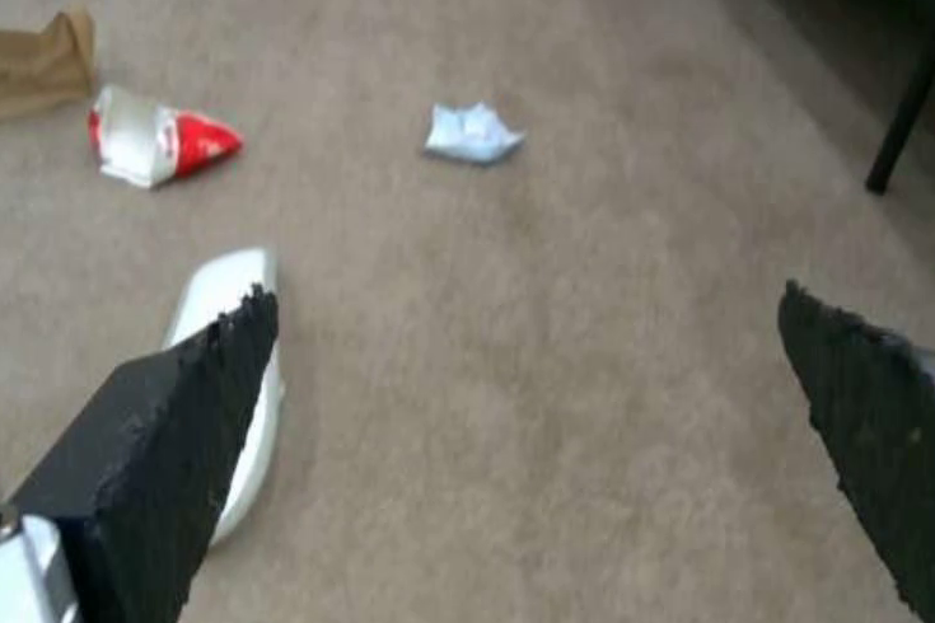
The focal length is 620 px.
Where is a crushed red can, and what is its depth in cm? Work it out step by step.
Location: (148, 141)
Endpoints: (87, 122), (211, 163)
Apparent size = √((211 − 87)² + (163 − 122)²) = 131 px
True size ≈ 14.3 cm
Distance = focal length × true size / apparent size = 620 × 14.3 / 131 = 67.7 cm
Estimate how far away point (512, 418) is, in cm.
54.8
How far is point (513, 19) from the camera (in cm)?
110.9
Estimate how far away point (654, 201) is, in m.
0.795
